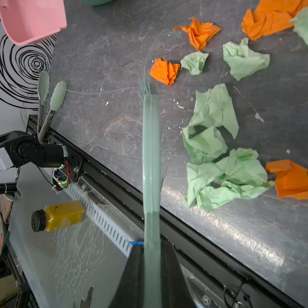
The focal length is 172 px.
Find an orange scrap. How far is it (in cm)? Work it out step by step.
Position in the image: (297, 181)
Edge pixels: (295, 198), (298, 164)
Apparent size = sqrt((298 - 295)^2 + (198 - 164)^2) = 34 px
Actual size: about 3.9 cm
Distance = focal length * actual size / apparent size = 172 * 3.9 / 34 = 19.7 cm
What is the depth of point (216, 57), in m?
0.285
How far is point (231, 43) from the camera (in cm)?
26.0
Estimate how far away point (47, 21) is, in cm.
24.8
